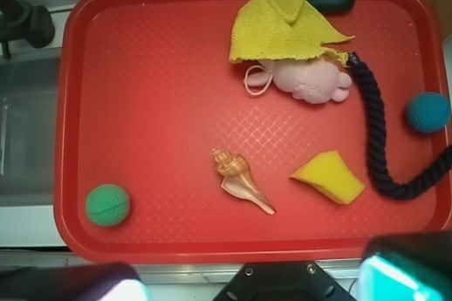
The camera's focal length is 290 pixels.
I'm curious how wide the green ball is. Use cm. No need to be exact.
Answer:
4 centimeters
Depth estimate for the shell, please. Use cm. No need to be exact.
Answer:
27 centimeters
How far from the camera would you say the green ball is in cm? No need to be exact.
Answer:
26 centimeters
